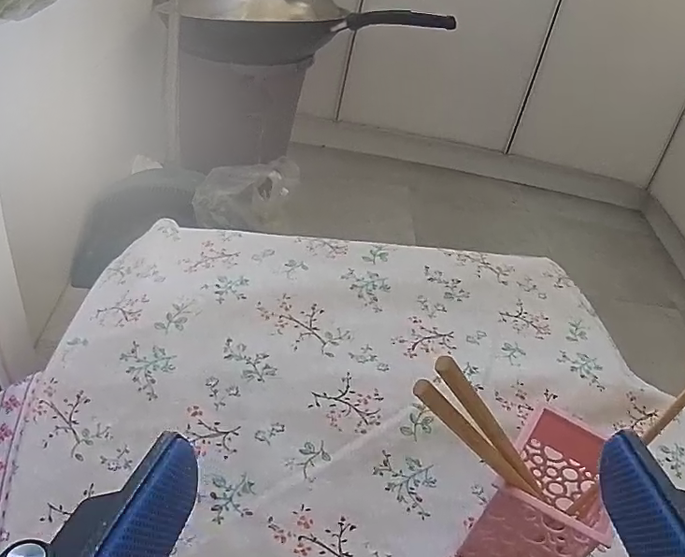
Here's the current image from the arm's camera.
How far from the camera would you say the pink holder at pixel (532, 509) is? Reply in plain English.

The camera is separated from the pink holder at pixel (532, 509) by 0.289m.

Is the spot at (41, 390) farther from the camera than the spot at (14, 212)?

no

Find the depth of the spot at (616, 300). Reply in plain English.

The spot at (616, 300) is at a depth of 1.073m.

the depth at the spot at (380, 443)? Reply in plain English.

The depth of the spot at (380, 443) is 0.410m.

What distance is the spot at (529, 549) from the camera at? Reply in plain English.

The depth of the spot at (529, 549) is 0.307m.

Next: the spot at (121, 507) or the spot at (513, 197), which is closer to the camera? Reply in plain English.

In the depth comparison of the spot at (121, 507) and the spot at (513, 197), the closer one is the spot at (121, 507).

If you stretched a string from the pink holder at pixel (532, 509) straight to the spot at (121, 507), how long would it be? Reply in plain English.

The straight-line distance between the pink holder at pixel (532, 509) and the spot at (121, 507) is 0.260m.

